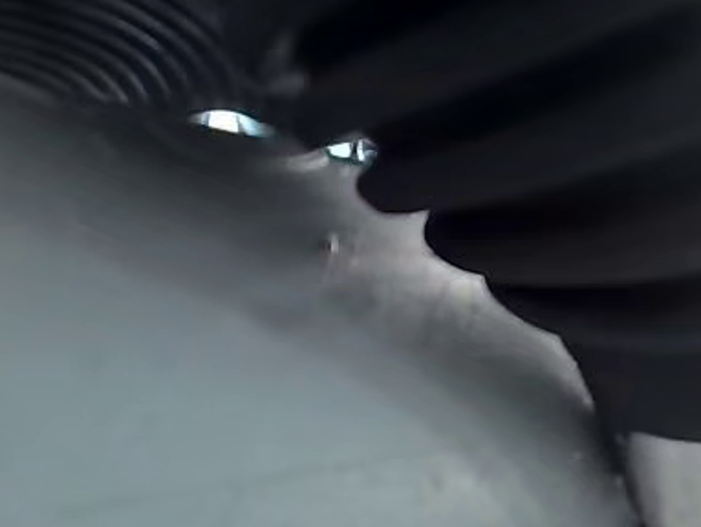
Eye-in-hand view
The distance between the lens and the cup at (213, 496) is 65 millimetres.
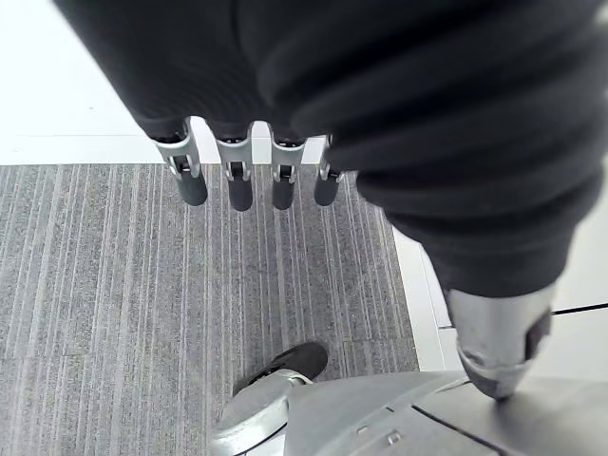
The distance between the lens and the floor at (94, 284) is 573 millimetres.
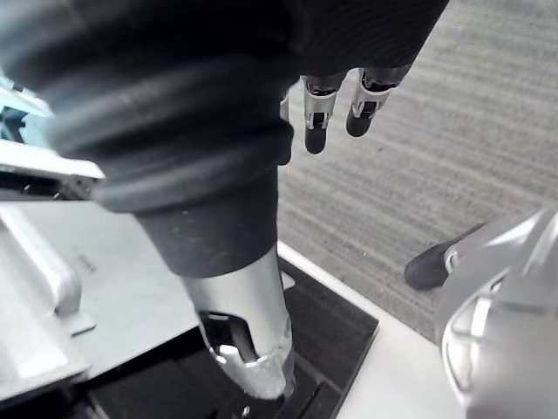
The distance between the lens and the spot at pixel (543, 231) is 88 millimetres.
